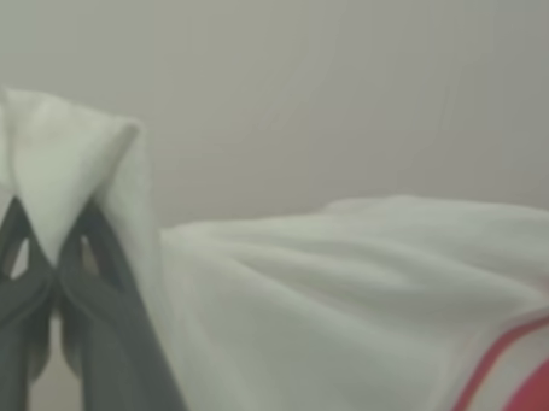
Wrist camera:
> Determine whether pixel (69,59) is positioned at a distance of less than 40 centimeters from the camera. Return a boolean.
true
> What distance is pixel (104,7) from the camera at? I need it in centimetres.
33.4 centimeters
> How far off is pixel (270,154) from whoever took this picture? I need it in centimetres.
39.6 centimeters
> What's the z-distance of pixel (338,22) from the camera? I need it in centimetres.
40.9 centimeters
> What's the camera depth reading for pixel (44,16)? I need it in centimetres.
31.8 centimeters
> How far into the scene is pixel (418,84), counting from the camera? I need it in centimetres.
44.6 centimeters
